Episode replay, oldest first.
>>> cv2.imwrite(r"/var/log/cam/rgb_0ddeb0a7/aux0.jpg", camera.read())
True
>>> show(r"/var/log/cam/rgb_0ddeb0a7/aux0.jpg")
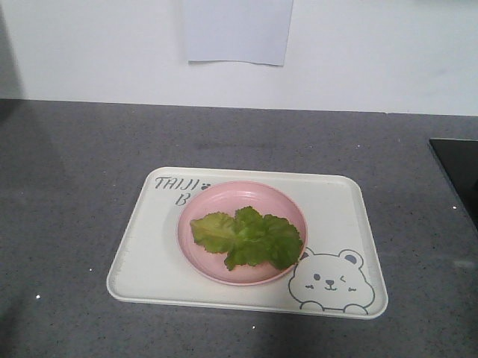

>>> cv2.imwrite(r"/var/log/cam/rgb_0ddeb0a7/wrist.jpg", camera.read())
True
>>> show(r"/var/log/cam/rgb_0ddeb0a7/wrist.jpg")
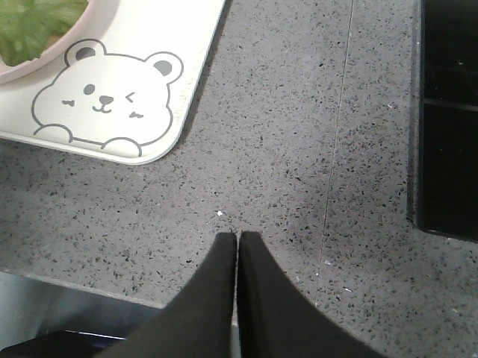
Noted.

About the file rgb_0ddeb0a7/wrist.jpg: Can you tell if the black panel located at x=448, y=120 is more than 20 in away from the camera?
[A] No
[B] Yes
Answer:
A
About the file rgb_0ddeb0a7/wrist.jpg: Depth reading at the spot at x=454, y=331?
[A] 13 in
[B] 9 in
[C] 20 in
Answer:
B
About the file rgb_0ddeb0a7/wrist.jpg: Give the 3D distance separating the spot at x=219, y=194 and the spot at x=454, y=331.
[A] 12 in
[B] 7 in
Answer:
B
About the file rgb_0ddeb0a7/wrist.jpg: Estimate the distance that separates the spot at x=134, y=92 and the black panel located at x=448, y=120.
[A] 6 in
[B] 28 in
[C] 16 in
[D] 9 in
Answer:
D
